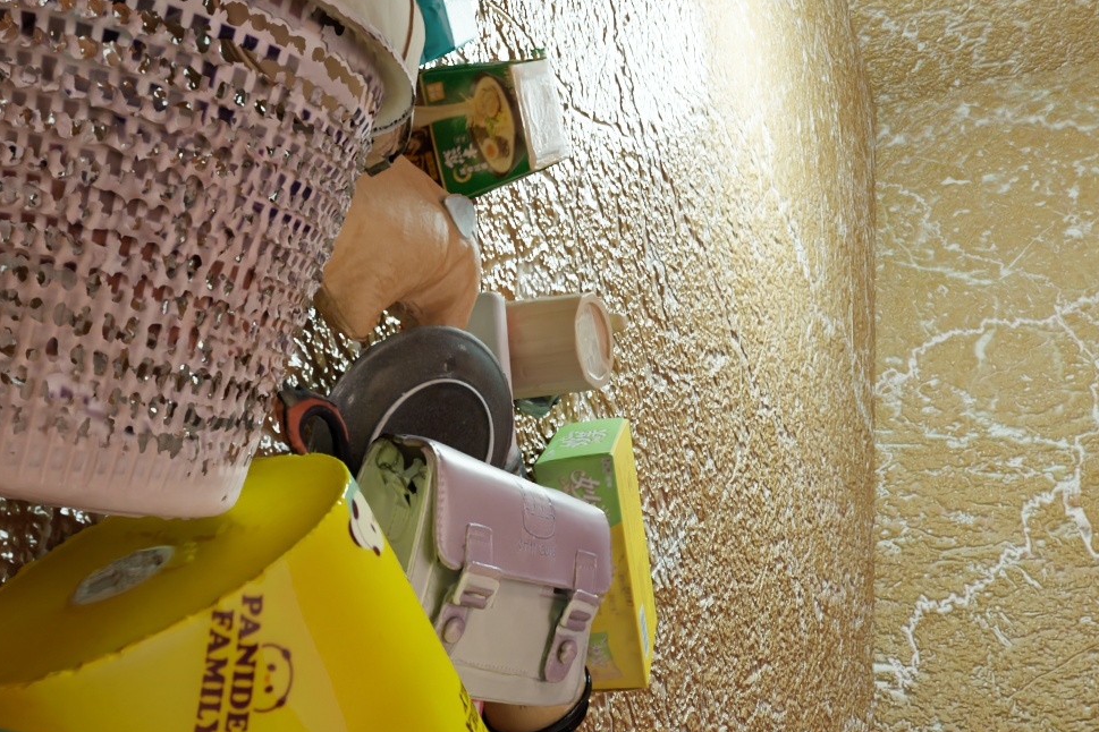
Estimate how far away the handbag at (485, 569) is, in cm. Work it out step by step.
Opposite edges: (481, 461), (481, 702)
Real span parallel to the image plane ≈ 15.3 cm
Span in pixels = 702 − 461 = 241 px
Focal length ≈ 1040 px
Depth = focal length × real span ÷ span in pixels = 1040 × 15.3 ÷ 241 = 66.0 cm
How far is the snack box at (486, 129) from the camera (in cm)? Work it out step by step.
Opposite edges: (404, 153), (569, 152)
Real span parallel to the image plane ≈ 12.6 cm
Span in pixels = √((569 − 404)² + (153 − 152)²) = 165 px
Depth = focal length × real span ÷ span in pixels = 1040 × 12.6 ÷ 165 = 79.4 cm
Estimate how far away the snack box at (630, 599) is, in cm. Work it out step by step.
Opposite edges: (576, 421), (618, 690)
Real span parallel to the image plane ≈ 24.5 cm
Span in pixels = √((618 − 576)² + (690 − 421)²) = 272 px
Depth = focal length × real span ÷ span in pixels = 1040 × 24.5 ÷ 272 = 93.7 cm
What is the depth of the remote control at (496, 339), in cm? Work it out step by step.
Opposite edges: (487, 292), (499, 466)
Real span parallel to the image plane ≈ 13.7 cm
Span in pixels = √((499 − 487)² + (466 − 292)²) = 174 px
Depth = focal length × real span ÷ span in pixels = 1040 × 13.7 ÷ 174 = 81.9 cm
